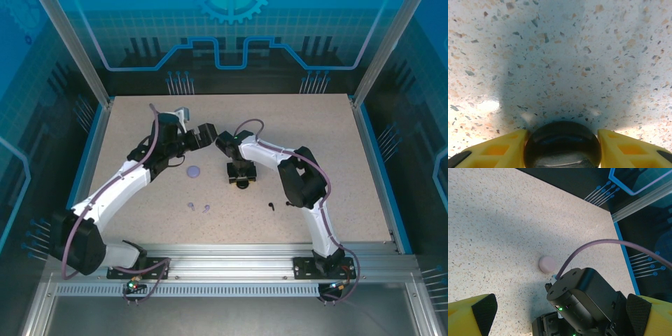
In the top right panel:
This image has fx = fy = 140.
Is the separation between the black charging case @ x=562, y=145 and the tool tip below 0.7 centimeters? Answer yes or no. No.
